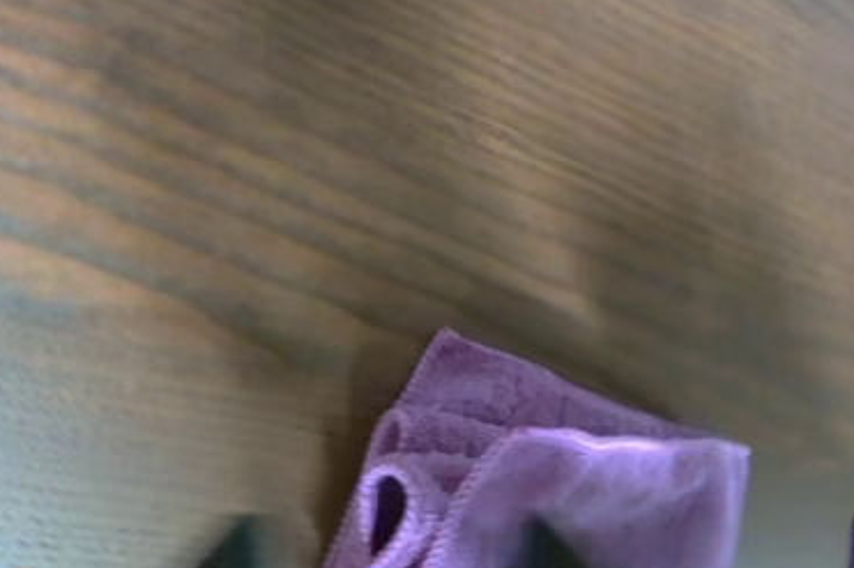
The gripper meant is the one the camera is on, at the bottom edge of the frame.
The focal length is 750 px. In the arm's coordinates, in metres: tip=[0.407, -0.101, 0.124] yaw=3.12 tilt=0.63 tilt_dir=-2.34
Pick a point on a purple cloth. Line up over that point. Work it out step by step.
Purple cloth: pixel (505, 449)
Spot straight below the gripper: (166, 394)
Error right in the image ≈ 0.078 m
Error up in the image ≈ -0.011 m
Image right, in the arm's axes = (cos(yaw), sin(yaw)) = (cos(3.12), sin(3.12)) = (-1.000, 0.022)
Image up, in the arm's axes = (-sin(yaw), cos(yaw)) = (-0.022, -1.000)
Move = error right × image right + error up × image up = 0.078 × (-1.000, 0.022) + (-0.011) × (-0.022, -1.000) = (-0.078, 0.013) m
Goal = tip + move = (0.407, -0.101) + (-0.078, 0.013) = (0.329, -0.088) m
Length of the move = √((-0.078)² + 0.013²) = 0.079 m
Lined up already (within 0.02 m)? 0.079 ≥ 0.02, so no
